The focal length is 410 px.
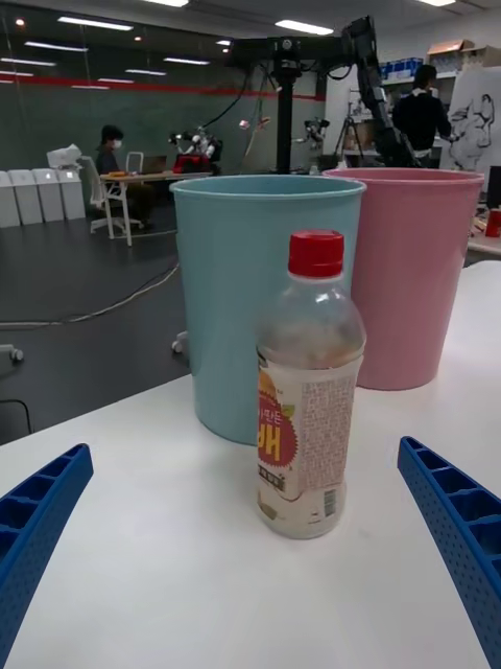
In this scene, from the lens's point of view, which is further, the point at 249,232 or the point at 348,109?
the point at 348,109

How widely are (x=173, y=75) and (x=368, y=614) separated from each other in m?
7.953

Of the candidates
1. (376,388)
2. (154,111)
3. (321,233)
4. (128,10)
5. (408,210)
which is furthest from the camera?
(154,111)

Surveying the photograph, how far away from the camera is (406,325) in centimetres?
42.2

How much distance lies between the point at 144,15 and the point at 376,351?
7.109m

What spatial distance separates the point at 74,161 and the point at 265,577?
6411mm

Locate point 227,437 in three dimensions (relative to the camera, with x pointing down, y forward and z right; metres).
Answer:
(0.095, 0.388, -0.020)

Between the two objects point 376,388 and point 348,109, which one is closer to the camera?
point 376,388

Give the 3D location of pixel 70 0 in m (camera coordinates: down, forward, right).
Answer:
(-4.341, 5.254, -2.301)

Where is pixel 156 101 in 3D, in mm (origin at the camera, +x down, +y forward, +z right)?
(-3825, 6629, -1508)

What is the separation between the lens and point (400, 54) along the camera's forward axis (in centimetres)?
679.1

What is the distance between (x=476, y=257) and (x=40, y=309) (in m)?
2.862

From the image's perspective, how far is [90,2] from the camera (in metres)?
5.348

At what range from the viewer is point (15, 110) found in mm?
5526

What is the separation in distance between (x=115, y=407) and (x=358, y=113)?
8.233 metres

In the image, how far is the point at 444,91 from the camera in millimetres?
6151

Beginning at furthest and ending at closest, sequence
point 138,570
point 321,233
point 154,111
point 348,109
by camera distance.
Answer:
point 348,109 → point 154,111 → point 138,570 → point 321,233

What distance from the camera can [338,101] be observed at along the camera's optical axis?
741.0cm

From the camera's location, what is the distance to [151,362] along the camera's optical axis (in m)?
2.296

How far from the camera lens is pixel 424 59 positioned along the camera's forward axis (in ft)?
21.340

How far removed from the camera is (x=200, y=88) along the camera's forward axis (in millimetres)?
7051

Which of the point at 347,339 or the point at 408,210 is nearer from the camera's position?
the point at 347,339

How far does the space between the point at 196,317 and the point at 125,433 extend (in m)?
0.147
